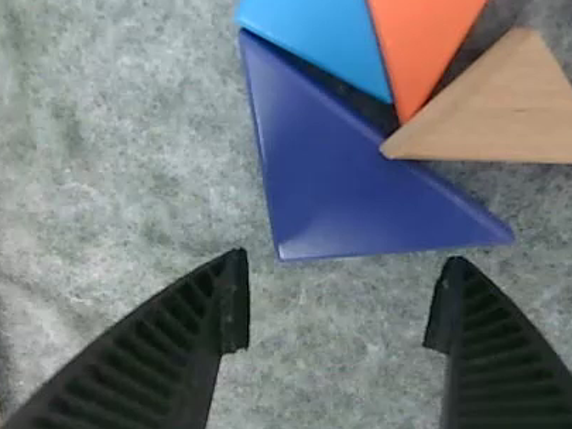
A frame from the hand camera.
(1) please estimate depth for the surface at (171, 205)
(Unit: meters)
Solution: about 0.140 m
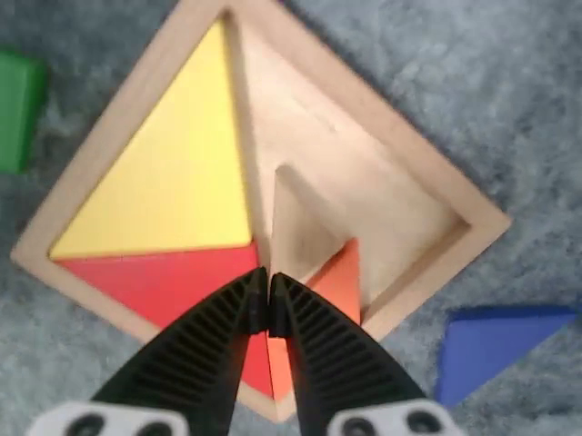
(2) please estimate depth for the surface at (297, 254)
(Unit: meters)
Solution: about 0.147 m
